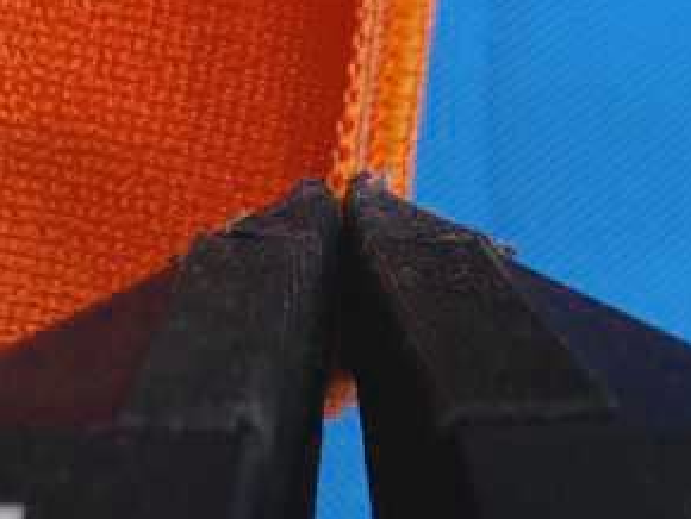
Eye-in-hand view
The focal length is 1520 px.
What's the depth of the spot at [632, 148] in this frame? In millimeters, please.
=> 211 mm
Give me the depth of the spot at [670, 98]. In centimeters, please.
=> 21.2 cm
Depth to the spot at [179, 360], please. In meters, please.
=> 0.091 m
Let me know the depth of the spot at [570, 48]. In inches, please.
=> 8.2 in
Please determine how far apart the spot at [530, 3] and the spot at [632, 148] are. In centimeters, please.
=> 2.5 cm
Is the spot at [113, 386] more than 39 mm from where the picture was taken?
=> yep
